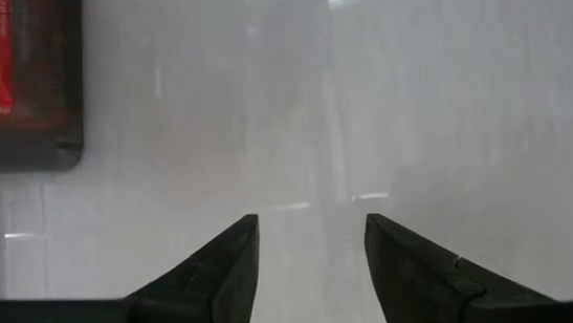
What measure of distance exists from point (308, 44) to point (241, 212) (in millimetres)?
114

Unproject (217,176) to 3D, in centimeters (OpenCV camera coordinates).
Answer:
(-4.6, 1.0, 22.9)

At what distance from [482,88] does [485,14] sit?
1.57 inches

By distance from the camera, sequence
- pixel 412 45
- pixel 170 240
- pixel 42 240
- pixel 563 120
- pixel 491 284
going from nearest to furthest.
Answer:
pixel 491 284
pixel 563 120
pixel 412 45
pixel 170 240
pixel 42 240

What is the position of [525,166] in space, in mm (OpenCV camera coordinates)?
(120, 2, 169)

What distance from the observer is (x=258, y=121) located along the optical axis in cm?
22.2

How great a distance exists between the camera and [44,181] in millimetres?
287

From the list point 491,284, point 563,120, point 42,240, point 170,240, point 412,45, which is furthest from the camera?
point 42,240

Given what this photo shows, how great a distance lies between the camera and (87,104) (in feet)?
0.905

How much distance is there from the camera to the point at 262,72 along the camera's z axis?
0.223 meters

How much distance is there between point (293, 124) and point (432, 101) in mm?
80

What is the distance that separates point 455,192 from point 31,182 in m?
0.331

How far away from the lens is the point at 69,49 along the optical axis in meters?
0.277

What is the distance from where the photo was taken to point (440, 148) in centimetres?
18.3

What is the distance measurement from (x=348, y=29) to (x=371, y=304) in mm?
161

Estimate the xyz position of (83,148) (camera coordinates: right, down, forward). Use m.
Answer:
(-0.164, -0.011, 0.274)

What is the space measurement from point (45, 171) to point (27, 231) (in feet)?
0.234

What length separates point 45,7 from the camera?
262 millimetres

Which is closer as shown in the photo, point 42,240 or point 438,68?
point 438,68

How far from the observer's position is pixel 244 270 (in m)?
0.078

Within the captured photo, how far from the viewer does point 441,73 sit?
18.6 centimetres

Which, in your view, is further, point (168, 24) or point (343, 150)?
point (168, 24)

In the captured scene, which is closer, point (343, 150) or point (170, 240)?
point (343, 150)
